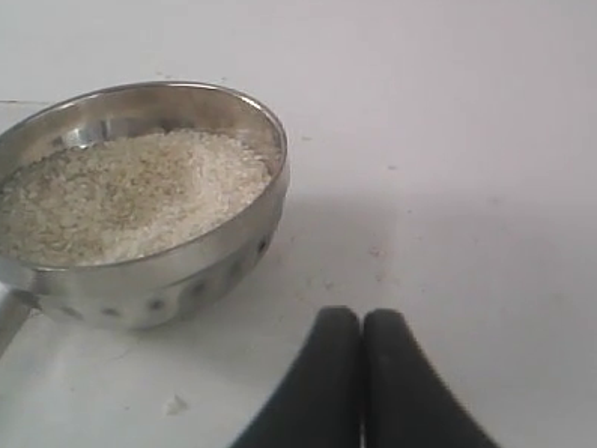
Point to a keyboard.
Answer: not in view
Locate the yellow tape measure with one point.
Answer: not in the image
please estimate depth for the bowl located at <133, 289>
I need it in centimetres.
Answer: 31.1
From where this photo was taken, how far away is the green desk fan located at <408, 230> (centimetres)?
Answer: not in view
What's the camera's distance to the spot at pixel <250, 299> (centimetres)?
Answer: 36.9
